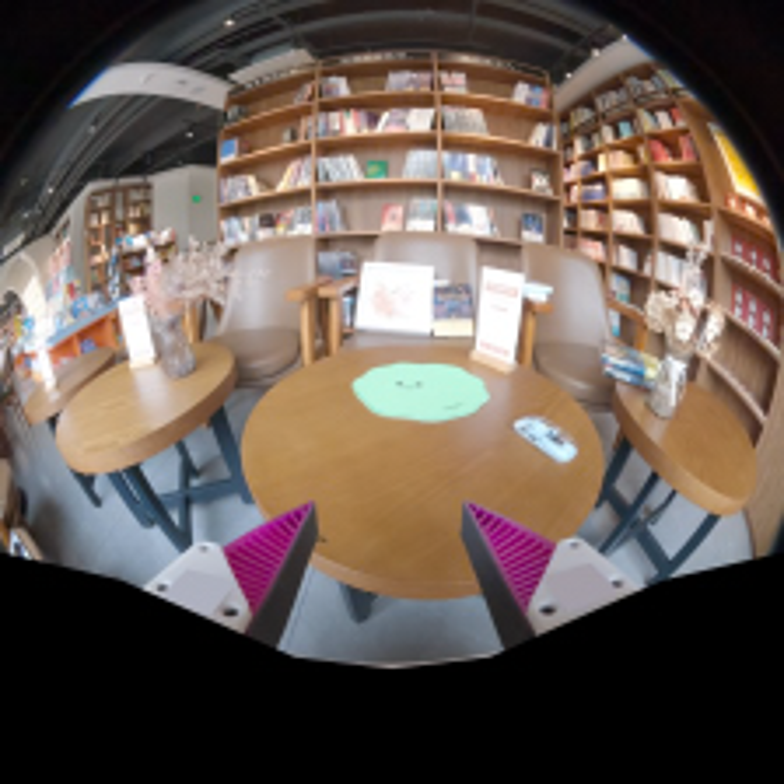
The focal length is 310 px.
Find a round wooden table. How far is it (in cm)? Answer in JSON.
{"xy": [334, 456], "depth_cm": 40.5}
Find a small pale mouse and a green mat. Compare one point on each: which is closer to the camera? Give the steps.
Small pale mouse: pixel (547, 439), depth ≈ 41.3 cm
Green mat: pixel (421, 393), depth ≈ 55.5 cm
Depths: 41.3 < 55.5
Closer to the camera: small pale mouse
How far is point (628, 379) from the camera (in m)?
0.611
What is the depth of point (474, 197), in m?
1.911
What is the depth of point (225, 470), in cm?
105.3
